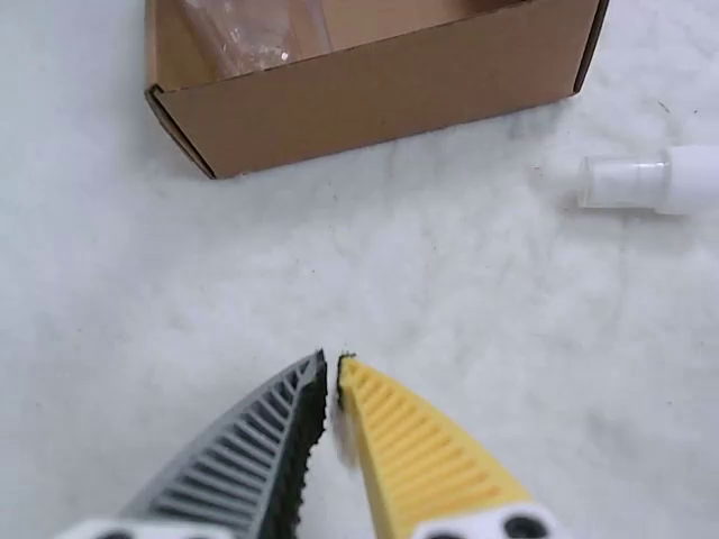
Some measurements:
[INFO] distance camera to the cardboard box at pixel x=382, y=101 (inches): 7.5
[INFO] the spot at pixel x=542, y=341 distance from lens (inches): 6.7
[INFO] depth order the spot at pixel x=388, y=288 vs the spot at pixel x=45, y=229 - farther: spot at pixel x=45, y=229
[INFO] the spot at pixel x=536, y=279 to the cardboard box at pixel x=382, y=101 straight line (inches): 3.4
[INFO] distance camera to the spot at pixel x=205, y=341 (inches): 7.5
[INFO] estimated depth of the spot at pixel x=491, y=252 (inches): 7.3
